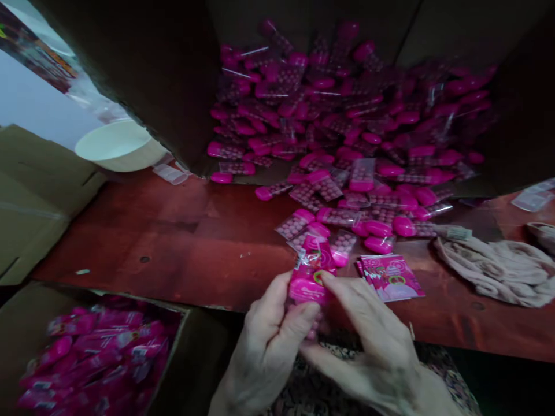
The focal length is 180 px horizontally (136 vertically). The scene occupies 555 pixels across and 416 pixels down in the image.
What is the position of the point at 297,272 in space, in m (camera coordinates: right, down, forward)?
(0.017, 0.075, 0.159)

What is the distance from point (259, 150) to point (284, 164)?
0.202ft

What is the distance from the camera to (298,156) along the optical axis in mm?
380

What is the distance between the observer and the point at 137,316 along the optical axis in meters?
0.372

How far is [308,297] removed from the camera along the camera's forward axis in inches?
5.84

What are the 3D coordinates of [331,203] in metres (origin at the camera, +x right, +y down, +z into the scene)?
(0.094, -0.010, 0.316)

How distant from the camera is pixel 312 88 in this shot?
1.076 ft

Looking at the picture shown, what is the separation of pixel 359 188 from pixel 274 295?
0.251 metres

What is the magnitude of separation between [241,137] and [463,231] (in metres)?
0.450

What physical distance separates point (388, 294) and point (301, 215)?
18.5 cm

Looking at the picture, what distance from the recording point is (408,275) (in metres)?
0.250

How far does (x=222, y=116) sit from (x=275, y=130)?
0.109 m

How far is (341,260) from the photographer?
0.267 m

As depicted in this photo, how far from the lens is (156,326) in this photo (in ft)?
1.230

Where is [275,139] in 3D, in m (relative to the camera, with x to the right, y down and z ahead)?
(-0.004, -0.185, 0.367)

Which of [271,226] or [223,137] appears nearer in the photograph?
[271,226]

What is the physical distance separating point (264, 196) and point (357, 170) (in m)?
0.171

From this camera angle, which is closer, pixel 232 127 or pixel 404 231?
pixel 404 231

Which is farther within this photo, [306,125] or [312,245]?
[306,125]

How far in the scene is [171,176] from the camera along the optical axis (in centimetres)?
37.8

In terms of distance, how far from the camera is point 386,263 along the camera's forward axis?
26.0 cm

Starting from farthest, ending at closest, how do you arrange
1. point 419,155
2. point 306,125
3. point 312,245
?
point 306,125, point 419,155, point 312,245

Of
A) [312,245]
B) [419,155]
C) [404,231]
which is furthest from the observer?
[419,155]
